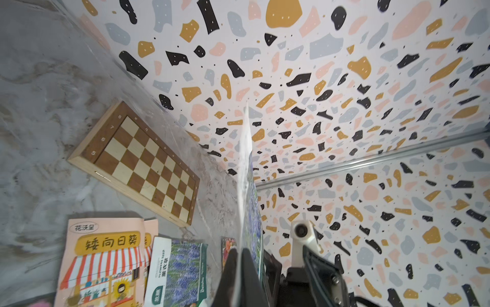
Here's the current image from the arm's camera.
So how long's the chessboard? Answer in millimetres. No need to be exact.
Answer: 238
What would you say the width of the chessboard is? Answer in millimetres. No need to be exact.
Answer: 122
